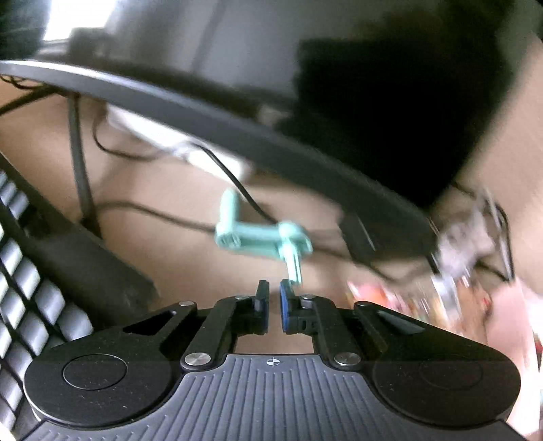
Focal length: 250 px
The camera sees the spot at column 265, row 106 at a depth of 118 mm.
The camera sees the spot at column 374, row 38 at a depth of 85 mm.
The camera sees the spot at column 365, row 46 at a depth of 89 mm.
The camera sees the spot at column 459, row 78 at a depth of 79 mm.
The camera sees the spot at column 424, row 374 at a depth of 46 mm.
